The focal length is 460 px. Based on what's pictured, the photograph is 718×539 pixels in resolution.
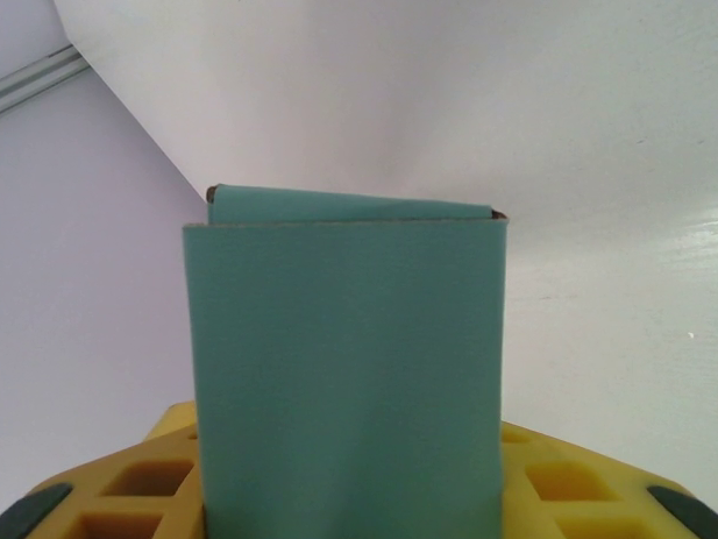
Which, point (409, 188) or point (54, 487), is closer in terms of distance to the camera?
point (54, 487)

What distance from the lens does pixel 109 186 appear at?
685 millimetres

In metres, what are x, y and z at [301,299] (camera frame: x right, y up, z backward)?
(-0.007, -0.004, -0.056)

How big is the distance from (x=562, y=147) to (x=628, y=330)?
0.103m

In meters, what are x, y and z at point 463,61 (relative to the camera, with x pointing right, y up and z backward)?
(0.043, 0.086, -0.186)

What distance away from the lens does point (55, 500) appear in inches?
2.40

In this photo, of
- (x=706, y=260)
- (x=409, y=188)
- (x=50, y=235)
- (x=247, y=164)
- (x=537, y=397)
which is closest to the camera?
(x=706, y=260)

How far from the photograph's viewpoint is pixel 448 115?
0.214m

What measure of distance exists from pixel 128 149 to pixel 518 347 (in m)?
0.657

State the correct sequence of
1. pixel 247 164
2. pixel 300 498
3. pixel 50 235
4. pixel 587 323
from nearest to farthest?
pixel 300 498
pixel 587 323
pixel 247 164
pixel 50 235

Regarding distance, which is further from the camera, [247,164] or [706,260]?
[247,164]

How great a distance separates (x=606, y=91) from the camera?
152mm

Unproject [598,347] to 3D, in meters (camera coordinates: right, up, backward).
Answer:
(0.131, -0.043, -0.247)

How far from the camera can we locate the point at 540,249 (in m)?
0.230

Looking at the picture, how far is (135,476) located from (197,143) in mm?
535

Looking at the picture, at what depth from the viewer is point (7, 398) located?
1.982 ft

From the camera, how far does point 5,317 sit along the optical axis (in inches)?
24.04

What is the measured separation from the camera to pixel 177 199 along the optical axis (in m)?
0.726

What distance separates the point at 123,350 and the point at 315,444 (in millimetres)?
709

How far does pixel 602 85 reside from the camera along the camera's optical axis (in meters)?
0.152

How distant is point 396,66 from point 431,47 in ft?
0.088

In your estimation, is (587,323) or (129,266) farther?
(129,266)

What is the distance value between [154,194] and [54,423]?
1.168 feet
